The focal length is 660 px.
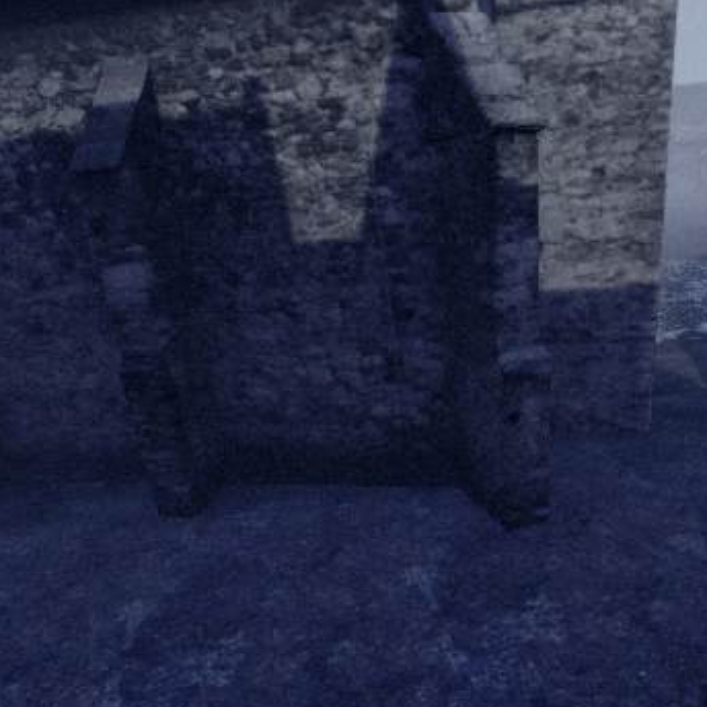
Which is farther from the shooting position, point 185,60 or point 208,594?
point 185,60

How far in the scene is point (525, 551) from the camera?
771cm

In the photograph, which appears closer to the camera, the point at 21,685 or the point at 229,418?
the point at 21,685

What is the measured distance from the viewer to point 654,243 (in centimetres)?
1046

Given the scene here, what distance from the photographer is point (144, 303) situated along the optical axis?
9.32 meters

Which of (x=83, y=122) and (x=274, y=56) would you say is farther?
(x=83, y=122)

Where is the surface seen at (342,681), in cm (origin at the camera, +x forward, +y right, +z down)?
(586, -11, 313)

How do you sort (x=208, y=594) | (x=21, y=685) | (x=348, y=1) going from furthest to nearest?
(x=348, y=1), (x=208, y=594), (x=21, y=685)

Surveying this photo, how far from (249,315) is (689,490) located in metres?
6.86

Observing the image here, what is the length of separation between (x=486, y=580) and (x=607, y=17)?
8119 mm

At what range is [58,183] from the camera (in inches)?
414

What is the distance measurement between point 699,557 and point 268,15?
27.5 feet

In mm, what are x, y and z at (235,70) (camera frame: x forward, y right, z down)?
(9357, -1428, -3458)

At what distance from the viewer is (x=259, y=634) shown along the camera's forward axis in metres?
6.78

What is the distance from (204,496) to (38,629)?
3162mm

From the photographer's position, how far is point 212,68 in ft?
31.0

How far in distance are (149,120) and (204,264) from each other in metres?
1.87

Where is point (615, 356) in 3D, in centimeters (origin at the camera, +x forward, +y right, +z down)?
(1102, 450, 9)

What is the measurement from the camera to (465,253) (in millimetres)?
8301

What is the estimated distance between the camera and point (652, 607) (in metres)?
6.30

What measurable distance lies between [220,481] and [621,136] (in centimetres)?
816

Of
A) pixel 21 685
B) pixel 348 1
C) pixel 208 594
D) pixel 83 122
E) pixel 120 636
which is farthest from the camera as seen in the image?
pixel 83 122

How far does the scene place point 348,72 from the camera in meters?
8.94
